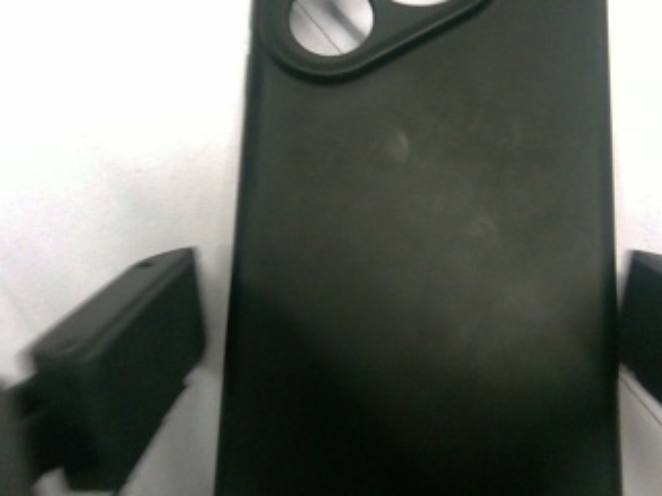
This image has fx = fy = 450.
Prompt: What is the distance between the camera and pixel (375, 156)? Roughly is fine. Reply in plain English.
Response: Close to 9 cm.

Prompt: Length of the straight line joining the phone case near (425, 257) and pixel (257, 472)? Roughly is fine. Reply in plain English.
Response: Somewhere around 5 cm.

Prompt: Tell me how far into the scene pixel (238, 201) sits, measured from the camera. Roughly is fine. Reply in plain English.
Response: Close to 10 cm.

